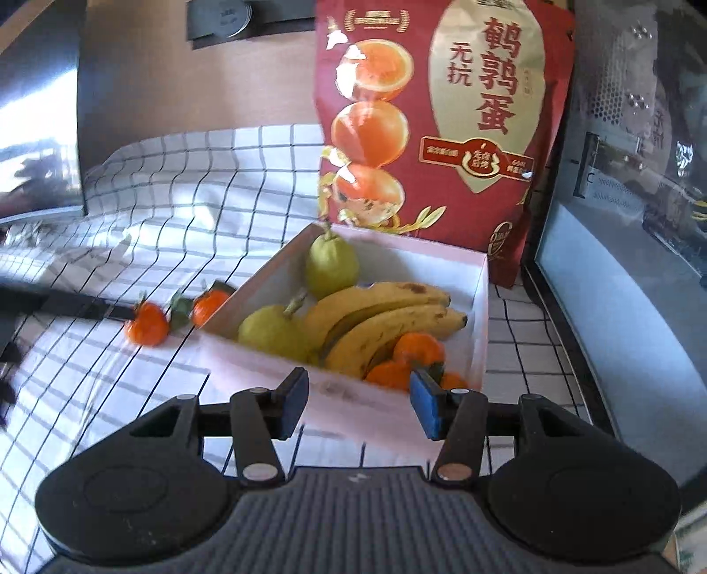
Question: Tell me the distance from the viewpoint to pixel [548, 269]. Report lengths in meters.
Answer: Approx. 0.339 meters

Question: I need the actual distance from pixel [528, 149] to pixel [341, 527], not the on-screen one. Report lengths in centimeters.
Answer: Approx. 34.0 centimeters

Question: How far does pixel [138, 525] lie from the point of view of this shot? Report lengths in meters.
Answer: Approx. 0.035 meters

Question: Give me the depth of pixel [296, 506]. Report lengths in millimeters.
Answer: Approx. 47 millimeters

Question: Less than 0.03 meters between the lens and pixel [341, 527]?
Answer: No

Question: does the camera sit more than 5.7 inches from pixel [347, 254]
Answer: Yes

